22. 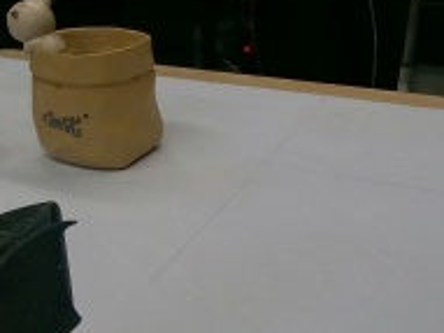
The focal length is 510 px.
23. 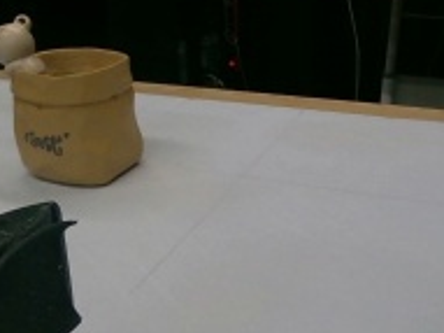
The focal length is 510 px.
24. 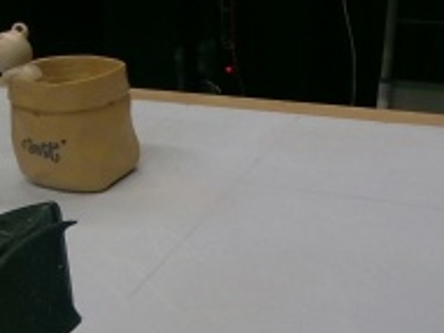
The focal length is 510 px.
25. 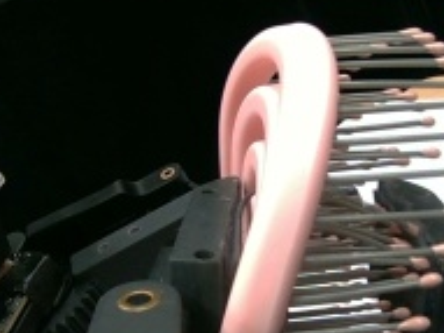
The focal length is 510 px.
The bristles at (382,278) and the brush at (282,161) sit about 0.03 metres from each other.
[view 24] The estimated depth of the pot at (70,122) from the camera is 0.33 metres.
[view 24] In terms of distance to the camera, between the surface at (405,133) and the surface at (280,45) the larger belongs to the surface at (280,45).
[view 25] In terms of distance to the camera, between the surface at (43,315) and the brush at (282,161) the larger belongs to the surface at (43,315).
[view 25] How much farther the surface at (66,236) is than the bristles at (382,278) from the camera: 0.08 metres.
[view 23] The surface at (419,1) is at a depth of 1.62 metres.
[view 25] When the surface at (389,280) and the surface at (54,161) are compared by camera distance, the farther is the surface at (54,161).
